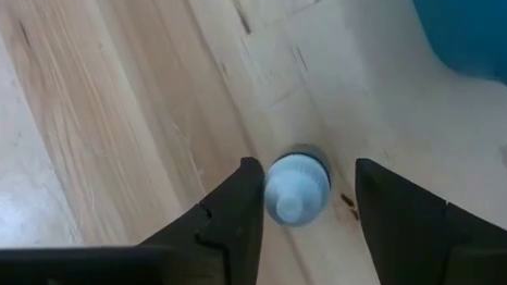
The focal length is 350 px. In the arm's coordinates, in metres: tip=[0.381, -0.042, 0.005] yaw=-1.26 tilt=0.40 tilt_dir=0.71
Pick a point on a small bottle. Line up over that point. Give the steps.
Small bottle: at (298, 178)
Going straight down, the gripper lands at: (310, 171)
Error right in the image ≈ -0.002 m
Error up in the image ≈ 0.002 m
Image right, in the arm's axes = (cos(yaw), sin(yaw)) = (cos(-1.26), sin(-1.26)) = (0.306, -0.952)
Image up, in the arm's axes = (-sin(yaw), cos(yaw)) = (0.952, 0.306)
Move = error right × image right + error up × image up = -0.002 × (0.306, -0.952) + 0.002 × (0.952, 0.306) = (0.001, 0.003) m
New position = tip + move = (0.381, -0.042) + (0.001, 0.003) = (0.382, -0.039) m
Distance to move = √(0.001² + 0.003²) = 0.003 m
Already lined up (within 0.02 m)? 0.003 < 0.02, so yes
